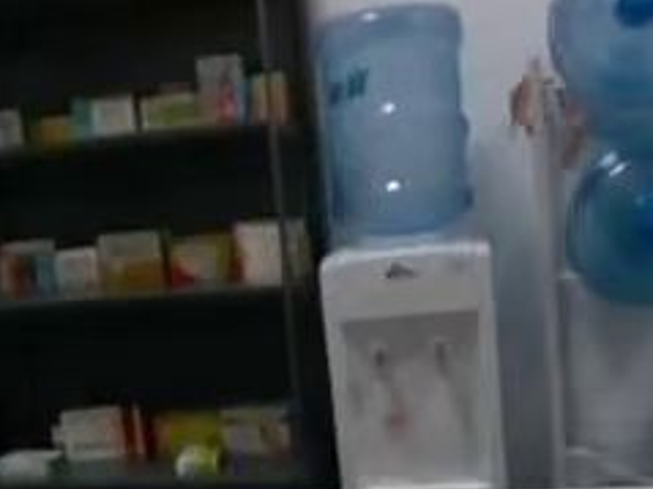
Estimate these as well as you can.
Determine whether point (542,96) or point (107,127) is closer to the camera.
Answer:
point (542,96)
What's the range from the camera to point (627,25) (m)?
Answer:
1.39
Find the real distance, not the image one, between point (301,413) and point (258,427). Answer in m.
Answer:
0.11
